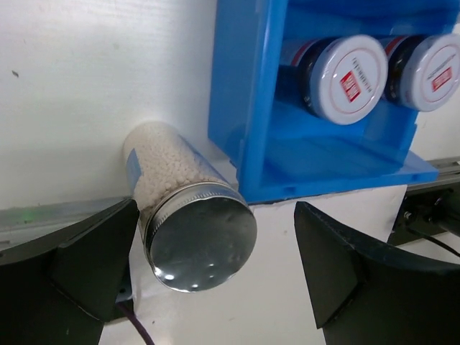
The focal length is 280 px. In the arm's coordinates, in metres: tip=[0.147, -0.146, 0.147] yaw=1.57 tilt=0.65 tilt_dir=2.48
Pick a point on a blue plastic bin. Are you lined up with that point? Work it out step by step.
Blue plastic bin: pixel (286, 152)
Where the gripper would land if lowered vertically: (214, 206)
Error right in the image ≈ 0.108 m
Error up in the image ≈ -0.009 m (measured parallel to the ground, though from here the point appears above the landing spot)
Image right, in the arm's axes = (cos(yaw), sin(yaw)) = (cos(1.57), sin(1.57)) = (0.001, 1.000)
Image up, in the arm's axes = (-sin(yaw), cos(yaw)) = (-1.000, 0.001)
Move = error right × image right + error up × image up = 0.108 × (0.001, 1.000) + (-0.009) × (-1.000, 0.001) = (0.009, 0.108) m
Target = tip + move = (0.147, -0.146) + (0.009, 0.108) = (0.156, -0.038) m
Length of the move = √(0.009² + 0.108²) = 0.108 m
Lined up (within 0.02 m)? 0.108 ≥ 0.02, so no
